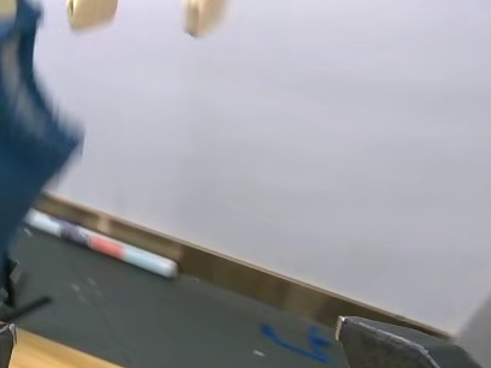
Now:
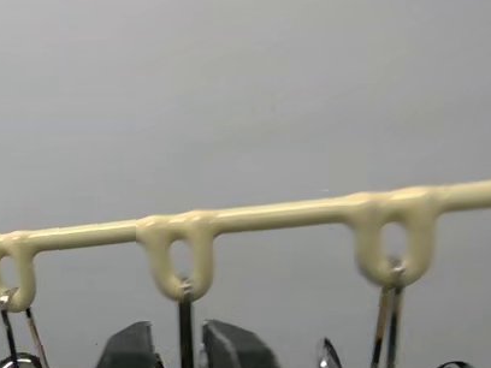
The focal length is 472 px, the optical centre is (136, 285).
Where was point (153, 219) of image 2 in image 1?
out of view
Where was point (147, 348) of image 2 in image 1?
on the gripper
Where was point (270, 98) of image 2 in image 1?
out of view
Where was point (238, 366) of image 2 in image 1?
on the gripper
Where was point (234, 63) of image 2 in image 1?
out of view
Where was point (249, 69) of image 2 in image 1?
out of view
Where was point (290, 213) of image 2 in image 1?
out of view
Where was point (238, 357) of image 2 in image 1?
on the gripper
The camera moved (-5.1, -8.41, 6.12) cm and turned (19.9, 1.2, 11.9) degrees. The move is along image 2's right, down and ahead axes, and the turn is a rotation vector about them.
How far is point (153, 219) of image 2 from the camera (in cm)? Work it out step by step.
Match in image 1: out of view, so can't triangulate
Depth ≈ 11.6 cm
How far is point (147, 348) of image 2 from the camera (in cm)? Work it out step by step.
Match in image 1: it moves with the camera, so can't triangulate
Depth ≈ 8.5 cm
